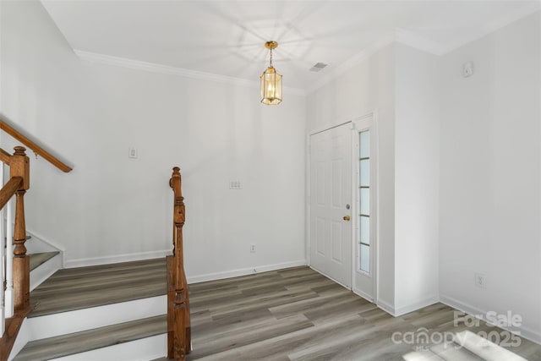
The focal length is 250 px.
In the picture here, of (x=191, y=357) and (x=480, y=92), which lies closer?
(x=191, y=357)

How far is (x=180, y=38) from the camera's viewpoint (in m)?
2.55

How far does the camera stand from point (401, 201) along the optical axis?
2541 mm

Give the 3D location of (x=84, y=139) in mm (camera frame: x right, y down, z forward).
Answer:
(-2066, -452, 2809)

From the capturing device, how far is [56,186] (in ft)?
8.80

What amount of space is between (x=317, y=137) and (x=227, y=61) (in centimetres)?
159

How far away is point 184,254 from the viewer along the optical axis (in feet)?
10.5

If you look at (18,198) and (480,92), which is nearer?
(18,198)

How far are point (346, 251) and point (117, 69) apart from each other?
11.5 ft

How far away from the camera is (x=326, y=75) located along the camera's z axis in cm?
340

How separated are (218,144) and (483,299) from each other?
332 centimetres

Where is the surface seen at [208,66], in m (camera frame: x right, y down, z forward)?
(-0.77, -1.41, 3.13)

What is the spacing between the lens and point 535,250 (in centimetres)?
207

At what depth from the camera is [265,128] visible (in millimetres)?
3693

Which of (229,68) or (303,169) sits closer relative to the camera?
(229,68)

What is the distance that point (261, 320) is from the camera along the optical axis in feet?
7.90

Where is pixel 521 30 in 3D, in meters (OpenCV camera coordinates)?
(2.14, -1.28, 2.15)

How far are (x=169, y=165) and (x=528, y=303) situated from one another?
377 cm

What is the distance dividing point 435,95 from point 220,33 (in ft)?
7.75

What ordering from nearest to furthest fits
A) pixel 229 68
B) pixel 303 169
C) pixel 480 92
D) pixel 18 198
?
pixel 18 198 → pixel 480 92 → pixel 229 68 → pixel 303 169

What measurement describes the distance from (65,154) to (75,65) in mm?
984

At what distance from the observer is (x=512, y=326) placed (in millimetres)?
2176

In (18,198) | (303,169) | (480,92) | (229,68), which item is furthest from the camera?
(303,169)
